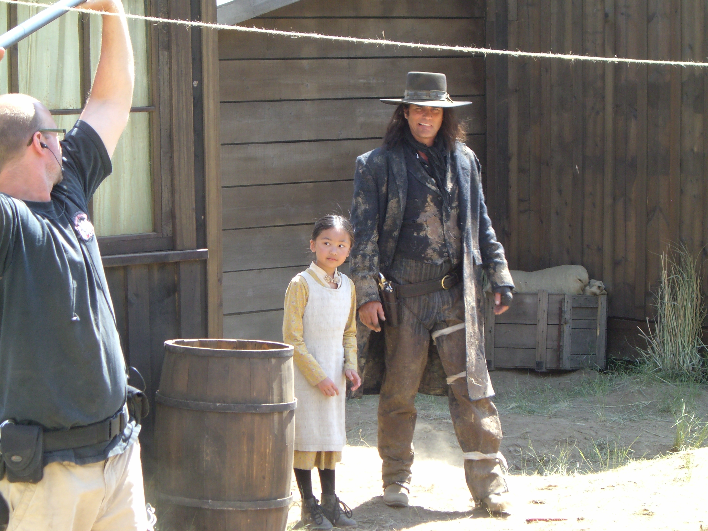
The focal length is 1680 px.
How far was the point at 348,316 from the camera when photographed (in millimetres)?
7464

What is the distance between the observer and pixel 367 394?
8467 millimetres

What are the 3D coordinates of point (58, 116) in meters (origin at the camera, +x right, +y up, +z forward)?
(-1.22, 0.62, 6.89)

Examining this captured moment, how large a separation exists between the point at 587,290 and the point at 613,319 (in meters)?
0.36

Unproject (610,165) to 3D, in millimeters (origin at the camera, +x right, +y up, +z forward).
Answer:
(2069, 808, 13497)

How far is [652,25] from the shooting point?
12806mm

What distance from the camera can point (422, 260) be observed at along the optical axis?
7861 mm

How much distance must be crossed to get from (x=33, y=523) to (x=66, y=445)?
210 mm

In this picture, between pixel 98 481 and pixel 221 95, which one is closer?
pixel 98 481

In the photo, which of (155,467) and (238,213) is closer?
(155,467)

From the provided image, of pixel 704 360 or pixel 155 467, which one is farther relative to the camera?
pixel 704 360

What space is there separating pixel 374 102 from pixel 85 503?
947 cm

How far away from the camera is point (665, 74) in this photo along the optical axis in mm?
12821

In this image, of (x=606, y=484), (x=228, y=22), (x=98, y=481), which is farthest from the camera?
(x=228, y=22)

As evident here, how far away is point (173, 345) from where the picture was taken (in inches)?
250

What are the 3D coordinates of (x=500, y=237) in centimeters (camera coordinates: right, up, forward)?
(129, 25, 1477)

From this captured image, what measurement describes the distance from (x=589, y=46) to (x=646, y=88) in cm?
81

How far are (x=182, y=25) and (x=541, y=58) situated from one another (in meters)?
7.35

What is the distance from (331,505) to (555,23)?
7473 millimetres

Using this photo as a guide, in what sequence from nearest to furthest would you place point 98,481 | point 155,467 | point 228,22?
point 98,481 → point 155,467 → point 228,22

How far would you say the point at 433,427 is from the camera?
1109 cm

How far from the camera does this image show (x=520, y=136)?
47.8ft

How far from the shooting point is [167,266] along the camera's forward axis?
7461mm
